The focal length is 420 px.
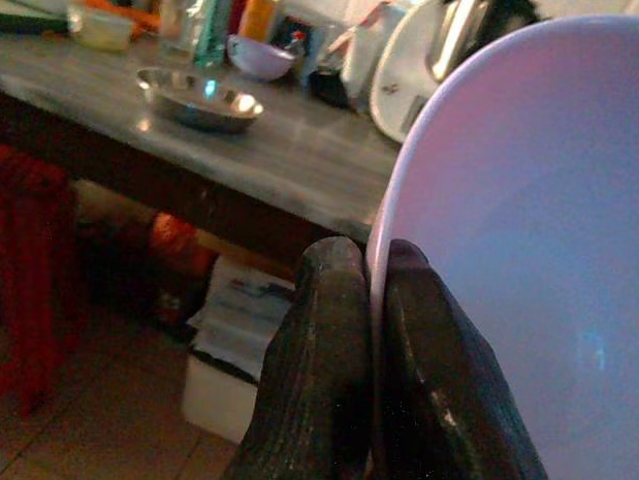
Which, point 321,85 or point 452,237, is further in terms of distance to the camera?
point 321,85

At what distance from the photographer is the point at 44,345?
807 millimetres

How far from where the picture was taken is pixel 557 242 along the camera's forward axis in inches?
5.10

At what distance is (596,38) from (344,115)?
0.786 meters

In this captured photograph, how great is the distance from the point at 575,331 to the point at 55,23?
73.3 cm

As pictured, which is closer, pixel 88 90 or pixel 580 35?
pixel 580 35

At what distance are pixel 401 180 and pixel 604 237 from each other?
0.285 ft

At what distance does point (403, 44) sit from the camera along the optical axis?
764 mm

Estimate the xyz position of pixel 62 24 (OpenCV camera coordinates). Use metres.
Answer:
(-0.377, -0.317, 0.606)

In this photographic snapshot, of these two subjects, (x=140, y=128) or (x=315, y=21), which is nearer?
(x=140, y=128)

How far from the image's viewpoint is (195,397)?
91.0 centimetres

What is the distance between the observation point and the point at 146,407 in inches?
36.74

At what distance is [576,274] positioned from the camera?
0.132 m

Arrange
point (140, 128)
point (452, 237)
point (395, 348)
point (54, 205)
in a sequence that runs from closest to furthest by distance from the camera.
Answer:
point (395, 348), point (452, 237), point (140, 128), point (54, 205)

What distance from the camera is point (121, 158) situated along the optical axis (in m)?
0.426

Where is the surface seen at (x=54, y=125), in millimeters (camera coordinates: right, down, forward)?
(-274, -119, 428)

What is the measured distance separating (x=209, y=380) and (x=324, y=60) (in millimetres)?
752

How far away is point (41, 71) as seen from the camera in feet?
1.457

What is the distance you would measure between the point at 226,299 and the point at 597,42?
0.890 m

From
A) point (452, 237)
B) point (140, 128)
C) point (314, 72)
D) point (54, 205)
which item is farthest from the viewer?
point (314, 72)

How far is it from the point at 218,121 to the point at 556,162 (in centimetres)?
39.6

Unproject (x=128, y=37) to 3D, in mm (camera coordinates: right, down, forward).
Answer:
(-298, -316, 643)

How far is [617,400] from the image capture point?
0.131 meters
